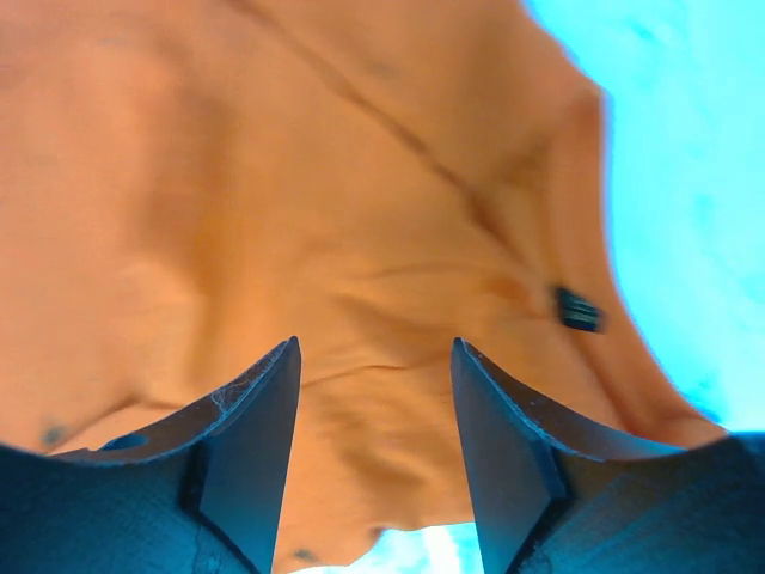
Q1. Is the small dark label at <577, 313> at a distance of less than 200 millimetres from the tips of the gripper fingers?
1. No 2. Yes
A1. 2. Yes

